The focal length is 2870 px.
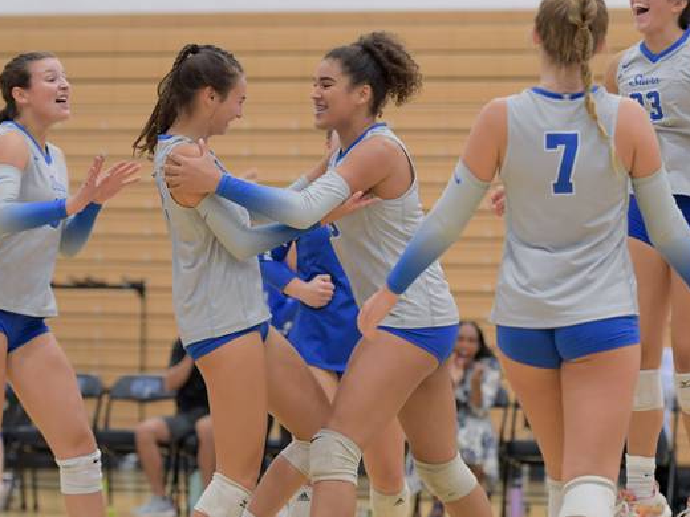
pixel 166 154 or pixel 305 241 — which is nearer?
pixel 166 154

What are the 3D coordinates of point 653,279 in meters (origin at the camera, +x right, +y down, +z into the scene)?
(1.03, 0.07, 9.62)

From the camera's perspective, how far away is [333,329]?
35.8 ft

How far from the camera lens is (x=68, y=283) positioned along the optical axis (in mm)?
24626

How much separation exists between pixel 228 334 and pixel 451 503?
1.26 metres

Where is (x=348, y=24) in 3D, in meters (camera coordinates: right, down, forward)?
(0.03, -2.03, 24.91)

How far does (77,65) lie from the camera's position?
25.5 meters

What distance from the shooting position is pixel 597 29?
767 centimetres

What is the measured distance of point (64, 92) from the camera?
9.87m

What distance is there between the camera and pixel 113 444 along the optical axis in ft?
65.7

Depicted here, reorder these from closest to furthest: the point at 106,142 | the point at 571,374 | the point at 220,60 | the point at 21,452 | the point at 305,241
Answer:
the point at 571,374
the point at 220,60
the point at 305,241
the point at 21,452
the point at 106,142

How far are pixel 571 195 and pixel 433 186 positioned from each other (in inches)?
660

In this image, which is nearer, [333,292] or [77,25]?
[333,292]

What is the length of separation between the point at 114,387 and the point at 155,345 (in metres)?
2.47

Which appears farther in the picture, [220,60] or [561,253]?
[220,60]

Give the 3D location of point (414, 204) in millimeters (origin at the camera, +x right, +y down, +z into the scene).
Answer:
(220, -169, 9047)

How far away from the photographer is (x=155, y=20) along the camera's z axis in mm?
25358

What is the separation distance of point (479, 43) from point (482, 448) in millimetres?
6861

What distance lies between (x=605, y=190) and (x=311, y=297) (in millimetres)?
1985

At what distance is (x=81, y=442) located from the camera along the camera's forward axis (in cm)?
941

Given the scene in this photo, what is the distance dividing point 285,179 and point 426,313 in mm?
16092

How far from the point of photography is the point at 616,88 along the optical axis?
1013 cm

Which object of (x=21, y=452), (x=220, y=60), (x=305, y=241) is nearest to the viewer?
(x=220, y=60)
